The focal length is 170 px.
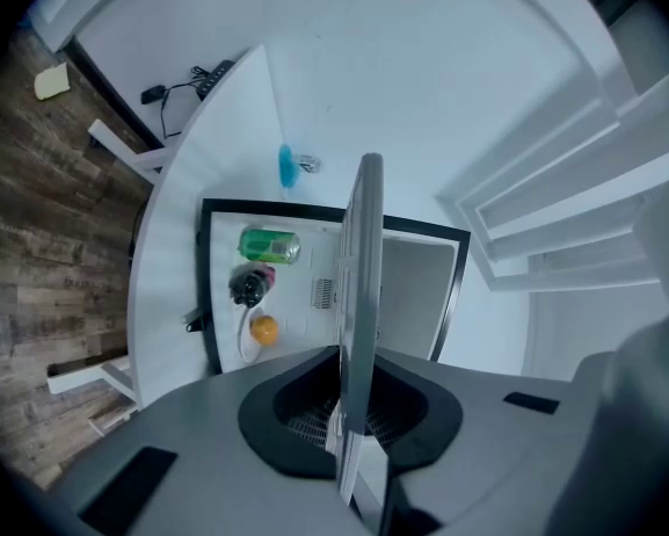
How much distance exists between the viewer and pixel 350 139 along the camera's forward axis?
566 millimetres

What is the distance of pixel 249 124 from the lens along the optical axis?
327mm

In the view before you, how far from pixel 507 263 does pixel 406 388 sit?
4.032ft

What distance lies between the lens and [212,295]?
269 mm

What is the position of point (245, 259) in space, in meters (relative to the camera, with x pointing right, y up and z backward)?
(-0.187, 0.017, -0.347)

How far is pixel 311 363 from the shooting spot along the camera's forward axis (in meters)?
0.084

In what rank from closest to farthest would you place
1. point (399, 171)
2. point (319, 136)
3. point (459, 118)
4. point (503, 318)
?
point (459, 118), point (319, 136), point (399, 171), point (503, 318)

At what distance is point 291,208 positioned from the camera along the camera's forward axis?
0.243m

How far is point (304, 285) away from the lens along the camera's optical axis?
48.5 cm

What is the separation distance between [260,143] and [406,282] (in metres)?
0.555

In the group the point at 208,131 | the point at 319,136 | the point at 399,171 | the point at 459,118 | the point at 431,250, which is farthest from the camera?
the point at 399,171

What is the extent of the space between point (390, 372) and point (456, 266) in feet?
0.909

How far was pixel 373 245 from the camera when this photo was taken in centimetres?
6.9

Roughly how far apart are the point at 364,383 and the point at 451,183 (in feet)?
3.292

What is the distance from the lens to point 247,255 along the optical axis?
1.072 ft

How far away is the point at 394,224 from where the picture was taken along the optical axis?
0.827 feet

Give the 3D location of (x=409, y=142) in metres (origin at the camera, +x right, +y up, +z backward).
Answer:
(0.279, 0.475, -0.532)

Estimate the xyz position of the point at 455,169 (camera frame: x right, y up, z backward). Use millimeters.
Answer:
(547, 446, -625)

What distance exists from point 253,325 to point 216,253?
0.200 meters

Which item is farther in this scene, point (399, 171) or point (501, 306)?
point (501, 306)

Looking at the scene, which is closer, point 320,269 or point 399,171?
point 320,269

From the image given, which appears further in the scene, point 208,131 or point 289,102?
point 289,102

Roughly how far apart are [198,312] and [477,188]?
1206 millimetres
